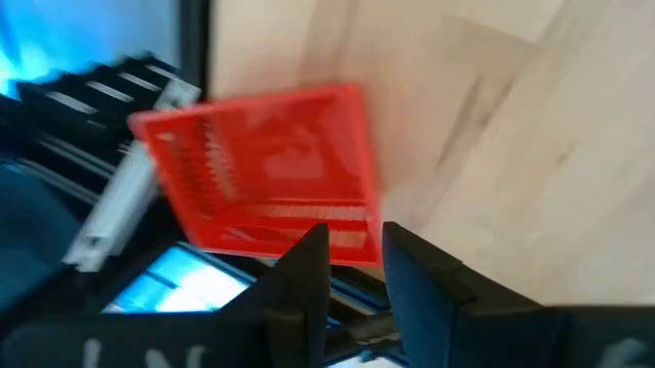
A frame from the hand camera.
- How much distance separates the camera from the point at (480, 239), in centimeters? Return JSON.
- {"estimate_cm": 23.2}
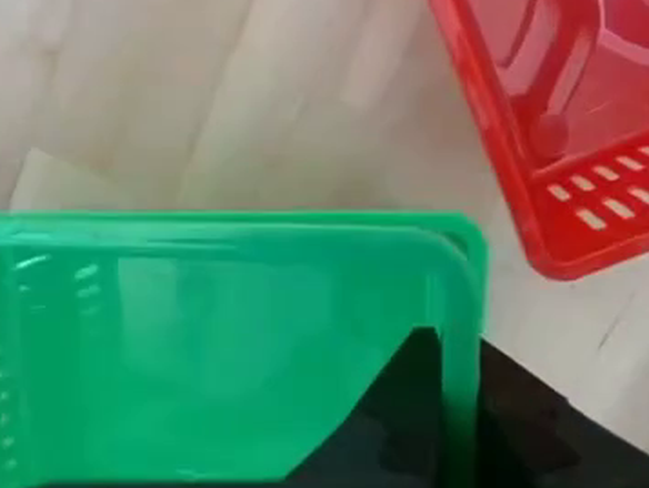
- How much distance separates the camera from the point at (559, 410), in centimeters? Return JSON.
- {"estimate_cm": 7.2}
